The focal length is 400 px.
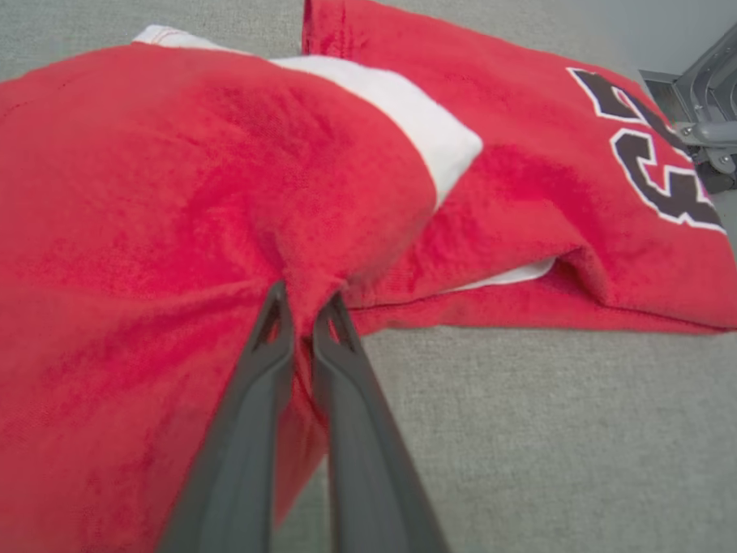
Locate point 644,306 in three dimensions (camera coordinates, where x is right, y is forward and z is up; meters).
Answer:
(0.117, 0.188, -0.013)

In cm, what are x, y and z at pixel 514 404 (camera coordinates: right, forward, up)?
(5.1, 15.3, -4.6)

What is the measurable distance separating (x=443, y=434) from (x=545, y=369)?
48mm

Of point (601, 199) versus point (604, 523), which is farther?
point (601, 199)

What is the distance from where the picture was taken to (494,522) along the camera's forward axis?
0.139 m

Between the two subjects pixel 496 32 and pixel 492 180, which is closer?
pixel 492 180

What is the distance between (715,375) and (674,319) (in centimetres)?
2.7

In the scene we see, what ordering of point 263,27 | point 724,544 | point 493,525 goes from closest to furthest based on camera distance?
point 493,525 < point 724,544 < point 263,27

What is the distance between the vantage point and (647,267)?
19.2 cm

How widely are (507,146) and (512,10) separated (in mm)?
127

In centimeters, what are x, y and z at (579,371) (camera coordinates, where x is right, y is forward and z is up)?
(7.9, 16.5, -3.6)

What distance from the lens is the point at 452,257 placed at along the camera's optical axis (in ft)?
0.527

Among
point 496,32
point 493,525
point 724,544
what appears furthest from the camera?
point 496,32

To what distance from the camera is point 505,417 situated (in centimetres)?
15.1

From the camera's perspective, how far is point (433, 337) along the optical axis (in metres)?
0.154

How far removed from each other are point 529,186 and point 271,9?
153 millimetres

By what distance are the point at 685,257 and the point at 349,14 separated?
18.9 centimetres

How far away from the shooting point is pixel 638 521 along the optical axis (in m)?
0.151

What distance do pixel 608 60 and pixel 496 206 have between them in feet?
0.503

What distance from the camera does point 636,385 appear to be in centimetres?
17.0

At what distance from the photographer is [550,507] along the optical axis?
14.5cm

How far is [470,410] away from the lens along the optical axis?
0.148m
